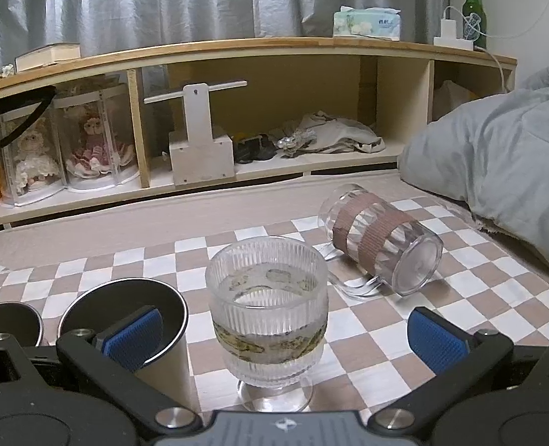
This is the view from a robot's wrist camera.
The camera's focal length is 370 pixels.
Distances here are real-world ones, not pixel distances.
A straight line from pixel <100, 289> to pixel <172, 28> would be eighty-eight centimetres long.
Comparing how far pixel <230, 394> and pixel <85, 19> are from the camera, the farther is pixel <85, 19>.
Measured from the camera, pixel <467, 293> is thirty-five centimetres away.
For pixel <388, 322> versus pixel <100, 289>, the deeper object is pixel <388, 322>.
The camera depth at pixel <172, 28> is eighty-eight centimetres.
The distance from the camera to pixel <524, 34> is seventy-nine centimetres.
